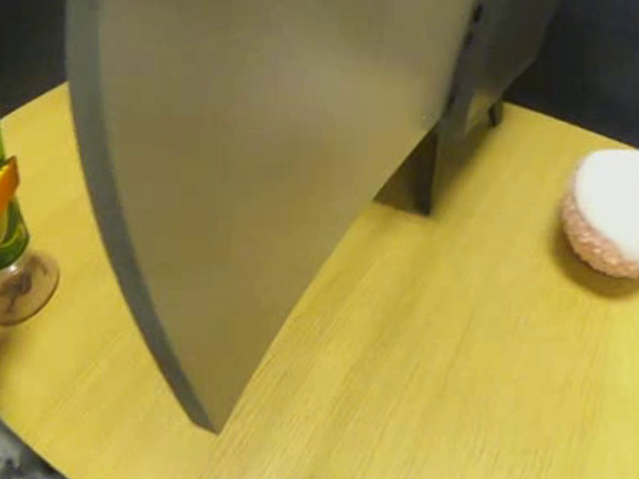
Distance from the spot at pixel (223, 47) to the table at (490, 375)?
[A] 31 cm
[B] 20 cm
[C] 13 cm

A

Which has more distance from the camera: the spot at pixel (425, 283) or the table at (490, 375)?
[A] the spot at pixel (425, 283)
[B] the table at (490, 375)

A

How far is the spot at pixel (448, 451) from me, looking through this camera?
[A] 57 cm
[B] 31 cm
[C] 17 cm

B

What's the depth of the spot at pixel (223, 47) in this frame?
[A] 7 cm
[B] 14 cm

B

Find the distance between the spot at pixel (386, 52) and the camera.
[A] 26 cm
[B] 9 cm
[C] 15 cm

A

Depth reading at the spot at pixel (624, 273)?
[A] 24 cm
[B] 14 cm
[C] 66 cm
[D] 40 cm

D

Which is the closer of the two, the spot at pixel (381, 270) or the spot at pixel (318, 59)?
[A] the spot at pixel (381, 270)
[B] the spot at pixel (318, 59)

B

